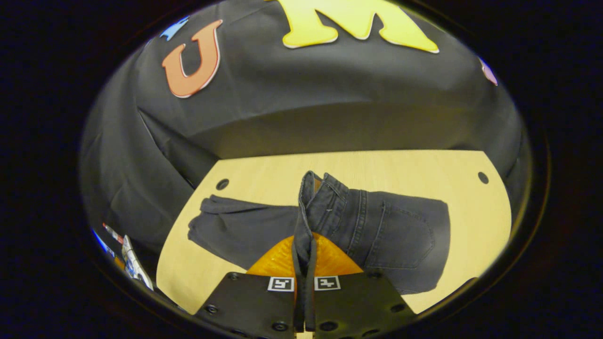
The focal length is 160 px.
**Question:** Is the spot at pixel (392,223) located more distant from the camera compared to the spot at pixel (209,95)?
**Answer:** No

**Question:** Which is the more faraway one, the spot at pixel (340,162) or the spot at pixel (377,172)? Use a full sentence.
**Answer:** Of the spot at pixel (340,162) and the spot at pixel (377,172), the one farther from the camera is the spot at pixel (340,162).

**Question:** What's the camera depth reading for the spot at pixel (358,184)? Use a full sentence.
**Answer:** From where the picture was taken, the spot at pixel (358,184) is about 34.8 centimetres away.

